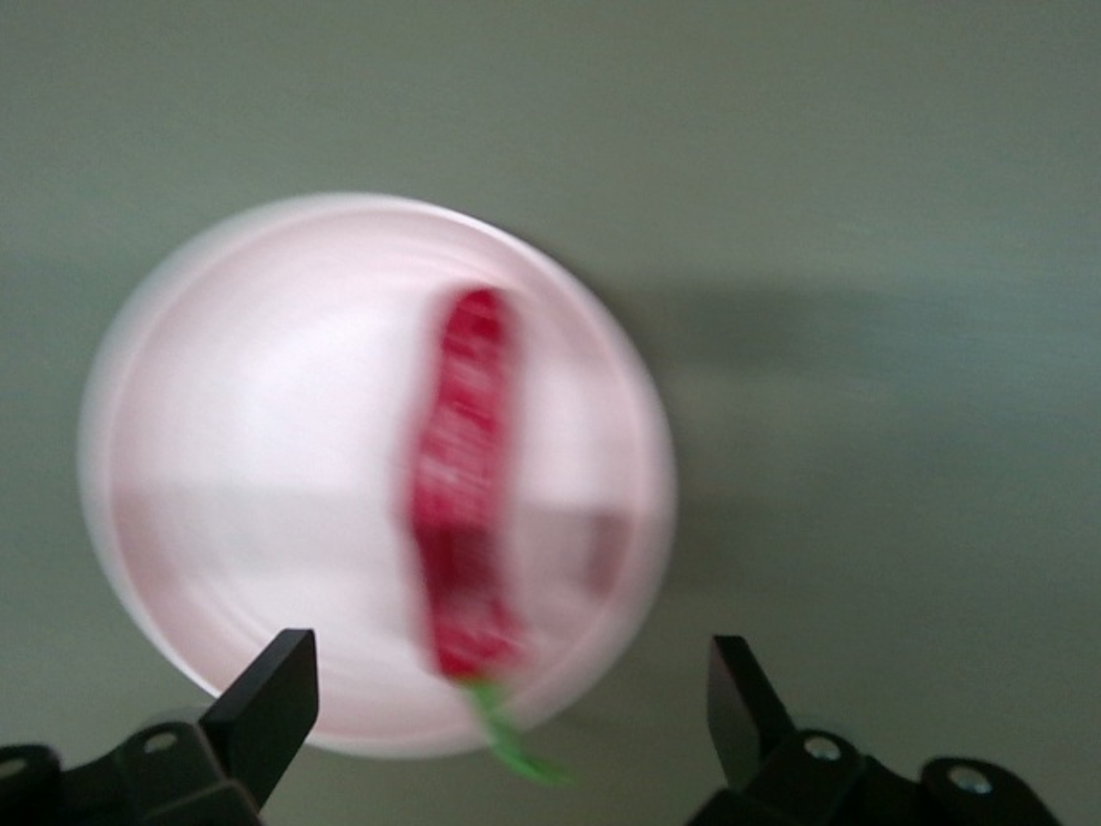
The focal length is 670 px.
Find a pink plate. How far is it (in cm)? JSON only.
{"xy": [258, 377], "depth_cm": 24.4}
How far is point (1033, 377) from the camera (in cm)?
25.3
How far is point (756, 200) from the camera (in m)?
0.242
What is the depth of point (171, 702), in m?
0.271
